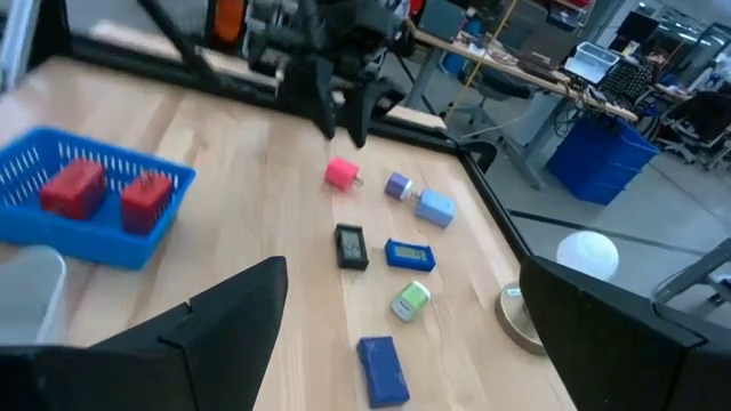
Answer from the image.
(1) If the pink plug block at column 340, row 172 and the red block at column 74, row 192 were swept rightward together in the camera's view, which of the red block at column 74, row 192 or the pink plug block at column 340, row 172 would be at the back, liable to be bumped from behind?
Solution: the red block
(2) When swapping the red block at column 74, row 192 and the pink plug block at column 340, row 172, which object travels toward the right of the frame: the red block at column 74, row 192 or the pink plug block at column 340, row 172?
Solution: the red block
